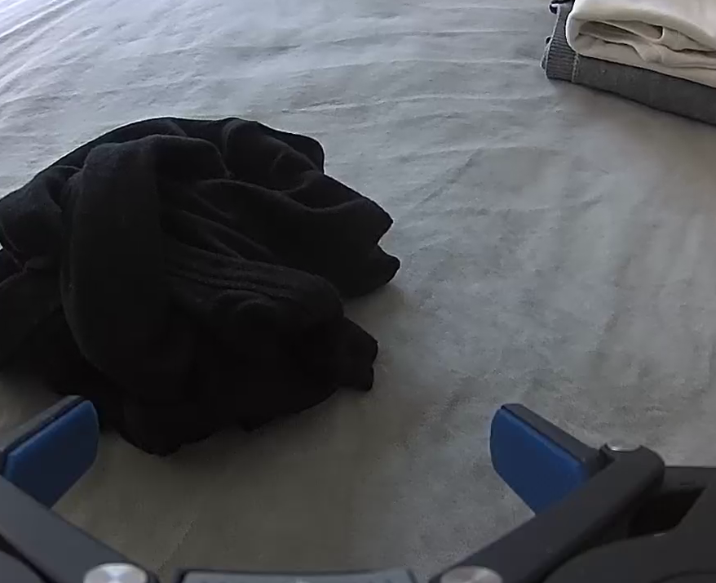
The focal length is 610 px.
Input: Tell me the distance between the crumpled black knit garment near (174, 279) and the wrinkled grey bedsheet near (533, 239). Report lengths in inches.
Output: Estimated: 7.3 inches.
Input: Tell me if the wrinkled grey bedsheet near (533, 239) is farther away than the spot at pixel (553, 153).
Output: No
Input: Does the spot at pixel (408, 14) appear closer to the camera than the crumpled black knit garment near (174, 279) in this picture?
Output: No
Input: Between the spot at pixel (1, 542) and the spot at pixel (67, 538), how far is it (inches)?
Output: The distance is about 0.4 inches.
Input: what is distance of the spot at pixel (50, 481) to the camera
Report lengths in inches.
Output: Estimated at 4.0 inches.
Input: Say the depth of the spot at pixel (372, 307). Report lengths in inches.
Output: It's 10.7 inches away.
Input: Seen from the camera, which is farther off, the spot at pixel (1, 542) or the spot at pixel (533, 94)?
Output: The spot at pixel (533, 94) is farther.
